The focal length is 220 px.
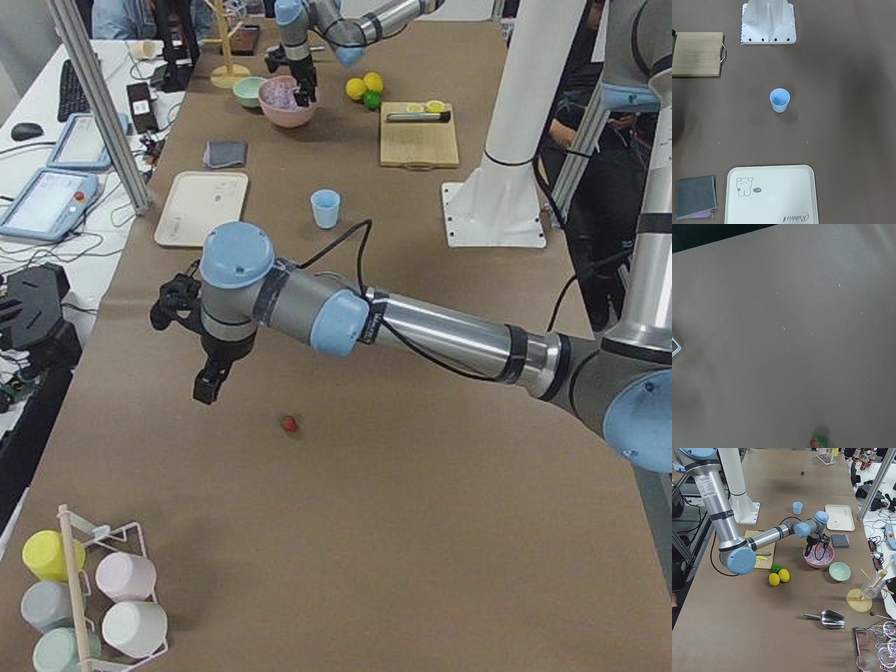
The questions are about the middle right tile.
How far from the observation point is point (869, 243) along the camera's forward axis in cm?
54.0

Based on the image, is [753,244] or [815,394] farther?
[753,244]

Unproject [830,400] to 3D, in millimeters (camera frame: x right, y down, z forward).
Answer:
(93, 130, 441)

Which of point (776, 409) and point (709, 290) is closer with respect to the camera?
point (776, 409)

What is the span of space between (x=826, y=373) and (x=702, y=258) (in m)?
0.390

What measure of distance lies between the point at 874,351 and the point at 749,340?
267 mm

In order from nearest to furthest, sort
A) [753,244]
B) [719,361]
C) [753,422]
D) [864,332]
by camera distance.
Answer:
1. [753,422]
2. [719,361]
3. [864,332]
4. [753,244]

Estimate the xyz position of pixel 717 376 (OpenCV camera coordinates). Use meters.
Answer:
(-0.137, 0.084, 0.444)

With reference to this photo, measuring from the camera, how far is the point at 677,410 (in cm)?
42.3

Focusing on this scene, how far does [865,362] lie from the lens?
1.523ft

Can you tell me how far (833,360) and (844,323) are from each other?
0.089m

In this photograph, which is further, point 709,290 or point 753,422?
point 709,290

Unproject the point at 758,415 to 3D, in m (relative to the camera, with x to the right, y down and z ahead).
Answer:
(-0.051, 0.158, 0.428)

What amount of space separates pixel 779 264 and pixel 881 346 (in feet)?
0.966

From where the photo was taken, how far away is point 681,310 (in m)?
0.478

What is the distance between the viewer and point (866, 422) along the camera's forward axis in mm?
433

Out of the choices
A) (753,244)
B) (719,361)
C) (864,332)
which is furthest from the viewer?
(753,244)

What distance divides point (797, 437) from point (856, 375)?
0.173m

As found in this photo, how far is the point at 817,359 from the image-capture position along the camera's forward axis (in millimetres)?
462

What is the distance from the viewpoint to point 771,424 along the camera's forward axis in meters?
0.424

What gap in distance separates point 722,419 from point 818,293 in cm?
33.9

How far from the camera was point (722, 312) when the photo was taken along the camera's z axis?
18.91 inches

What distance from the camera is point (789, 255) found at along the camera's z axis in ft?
1.716
